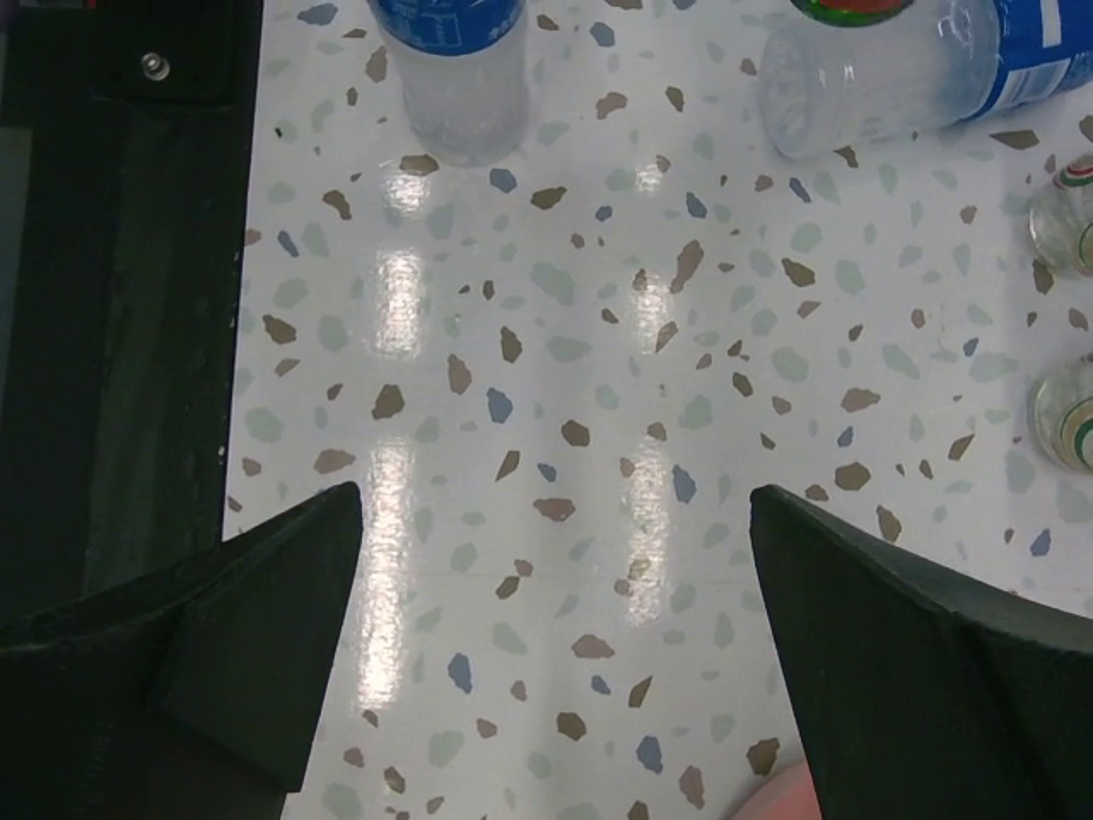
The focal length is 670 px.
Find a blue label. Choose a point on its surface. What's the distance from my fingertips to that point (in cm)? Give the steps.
Where the fingertips would meet: pixel (553, 501), depth ≈ 14.9 cm
Blue label: pixel (434, 26), depth ≈ 24.6 cm
Ahead = object depth - fingertip depth = 24.6 - 14.9 = 9.7 cm
Right of the fingertips ≈ -4.5 cm
Down from the fingertips ≈ -16.3 cm
Straight-line distance = √(ahead² + right² + down²) = √(9.7² + (-4.5)² + (-16.3)²) = 19.5 cm
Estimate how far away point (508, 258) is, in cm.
35.4
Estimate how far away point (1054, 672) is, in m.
0.06
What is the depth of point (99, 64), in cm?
34.9
